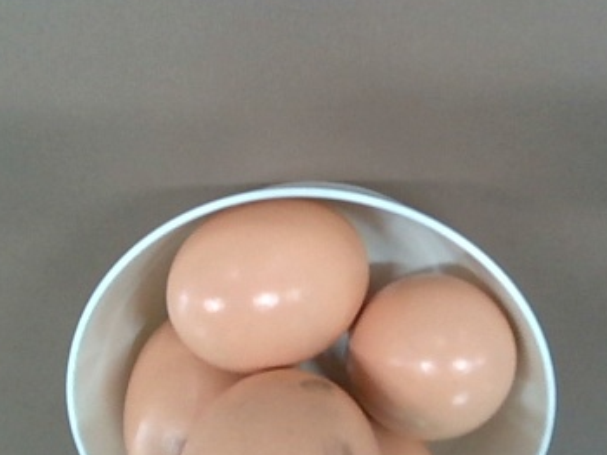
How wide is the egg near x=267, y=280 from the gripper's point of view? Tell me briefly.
About 4.7 cm, judging by the image.
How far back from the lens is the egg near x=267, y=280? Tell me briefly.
I'd say 14.5 cm.
